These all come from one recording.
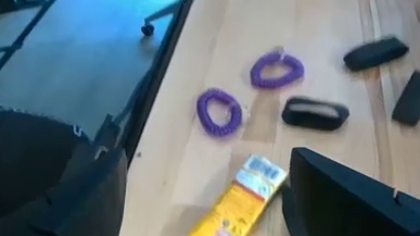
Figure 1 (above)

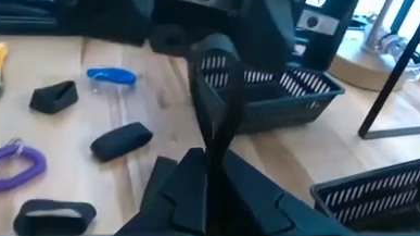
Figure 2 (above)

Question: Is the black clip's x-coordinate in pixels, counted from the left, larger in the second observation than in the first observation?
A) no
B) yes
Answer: A

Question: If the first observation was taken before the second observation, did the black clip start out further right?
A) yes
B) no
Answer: A

